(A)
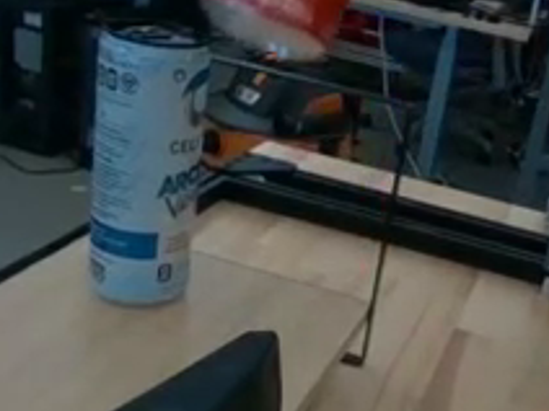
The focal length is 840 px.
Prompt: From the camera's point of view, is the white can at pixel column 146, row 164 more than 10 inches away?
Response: yes

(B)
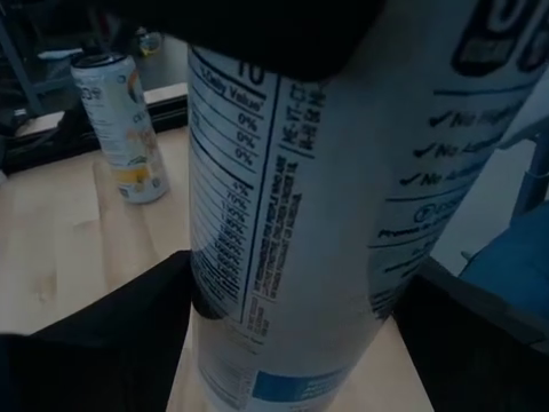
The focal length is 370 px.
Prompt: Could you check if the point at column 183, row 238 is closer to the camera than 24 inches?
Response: yes

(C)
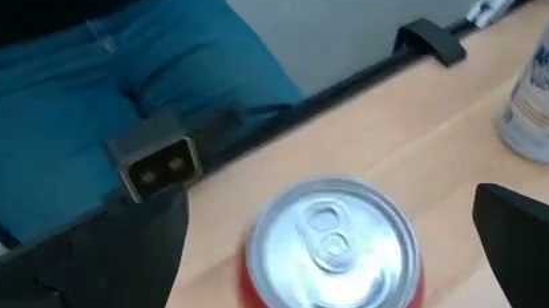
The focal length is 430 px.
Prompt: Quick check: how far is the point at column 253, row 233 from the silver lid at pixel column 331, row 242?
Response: 1.0 inches

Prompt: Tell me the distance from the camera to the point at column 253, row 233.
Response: 5.6 inches

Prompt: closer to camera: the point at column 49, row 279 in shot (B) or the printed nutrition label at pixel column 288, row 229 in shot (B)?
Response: the printed nutrition label at pixel column 288, row 229 in shot (B)

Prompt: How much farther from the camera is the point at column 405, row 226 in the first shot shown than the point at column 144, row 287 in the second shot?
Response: 26.8 inches

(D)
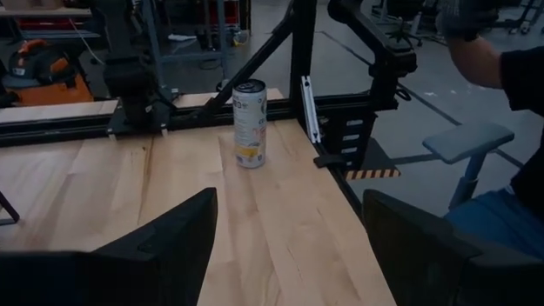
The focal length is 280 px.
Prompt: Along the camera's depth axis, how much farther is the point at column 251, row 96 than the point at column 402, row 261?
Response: 14.5 inches

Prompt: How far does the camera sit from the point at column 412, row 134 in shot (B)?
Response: 1.9 inches

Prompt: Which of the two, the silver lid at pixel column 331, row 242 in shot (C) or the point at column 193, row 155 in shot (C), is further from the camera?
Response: the point at column 193, row 155 in shot (C)

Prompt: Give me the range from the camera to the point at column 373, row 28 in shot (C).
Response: 61.8 inches

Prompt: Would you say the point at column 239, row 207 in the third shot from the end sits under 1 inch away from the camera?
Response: no

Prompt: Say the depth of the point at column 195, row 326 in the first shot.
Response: 19.4 inches

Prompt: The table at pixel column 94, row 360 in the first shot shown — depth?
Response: 17.9 inches

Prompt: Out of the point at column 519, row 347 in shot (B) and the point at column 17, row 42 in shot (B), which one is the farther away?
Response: the point at column 17, row 42 in shot (B)

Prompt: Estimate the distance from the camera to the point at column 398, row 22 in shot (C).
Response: 62.4 inches

